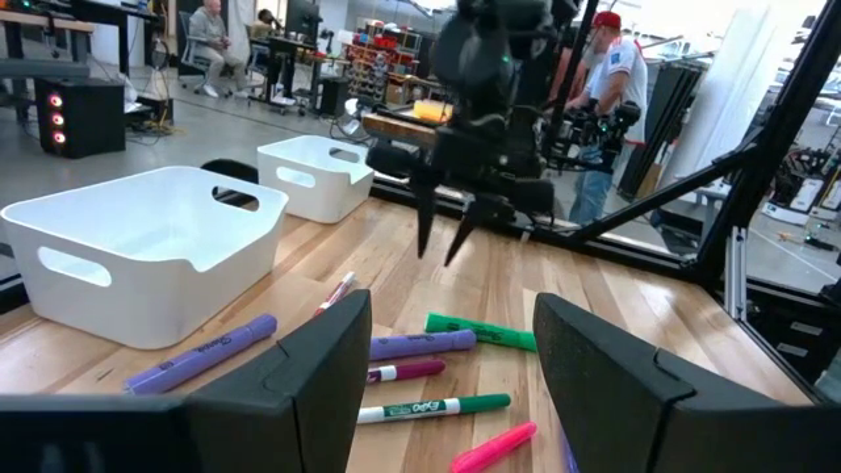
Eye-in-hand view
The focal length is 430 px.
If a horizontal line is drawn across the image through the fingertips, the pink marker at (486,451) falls below it.
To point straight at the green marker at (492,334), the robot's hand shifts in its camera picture down.
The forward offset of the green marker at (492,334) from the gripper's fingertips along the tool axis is 26.9cm.
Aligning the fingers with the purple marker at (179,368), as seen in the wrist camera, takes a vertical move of 12.7cm down.
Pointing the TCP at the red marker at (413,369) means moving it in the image down.
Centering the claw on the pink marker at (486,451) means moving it 3.3cm right and 18.1cm down.
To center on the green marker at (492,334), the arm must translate right.
